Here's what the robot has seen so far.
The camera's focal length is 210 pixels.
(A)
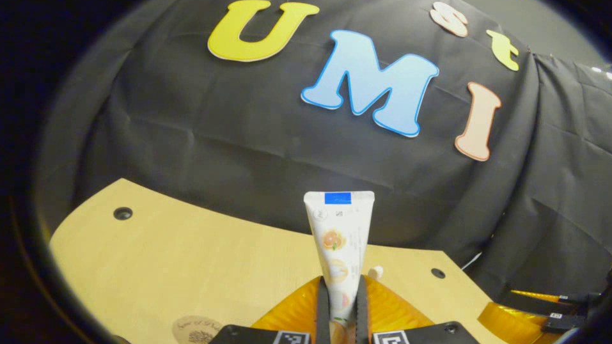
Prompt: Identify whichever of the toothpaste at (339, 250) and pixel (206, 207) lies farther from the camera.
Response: That's pixel (206, 207).

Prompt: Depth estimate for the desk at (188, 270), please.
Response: The desk at (188, 270) sits about 32.5 cm away.

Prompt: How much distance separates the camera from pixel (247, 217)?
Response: 70.7 cm.

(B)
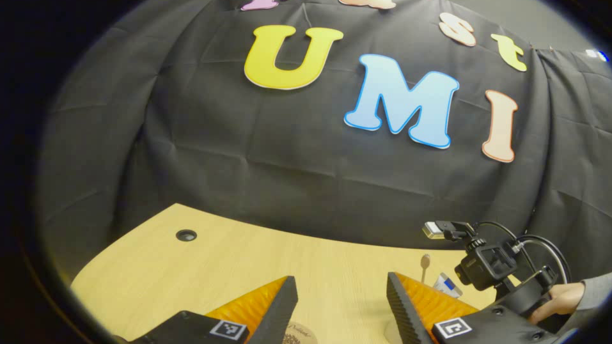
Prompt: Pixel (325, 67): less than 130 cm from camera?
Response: yes

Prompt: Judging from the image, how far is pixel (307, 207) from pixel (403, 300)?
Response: 67.1 cm

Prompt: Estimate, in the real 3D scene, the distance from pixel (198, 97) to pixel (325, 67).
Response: roughly 55.0 cm

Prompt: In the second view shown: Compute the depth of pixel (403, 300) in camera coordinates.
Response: Estimated at 8.5 cm.

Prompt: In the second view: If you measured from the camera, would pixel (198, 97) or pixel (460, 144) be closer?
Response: Pixel (460, 144) is in front.

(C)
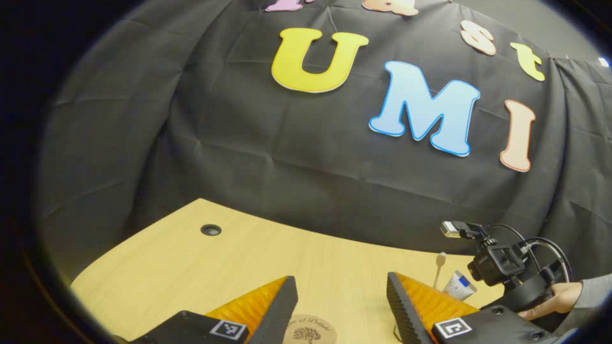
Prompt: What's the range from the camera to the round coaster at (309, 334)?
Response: Roughly 22.8 cm from the viewpoint.

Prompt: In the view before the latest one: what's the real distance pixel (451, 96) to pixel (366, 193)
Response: Just about 58.3 cm.

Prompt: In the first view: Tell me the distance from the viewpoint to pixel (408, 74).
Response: About 59.7 cm.

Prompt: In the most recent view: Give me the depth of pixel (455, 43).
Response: 58.3 cm from the camera.

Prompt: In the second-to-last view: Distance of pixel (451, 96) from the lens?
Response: I'd estimate 62.8 cm.

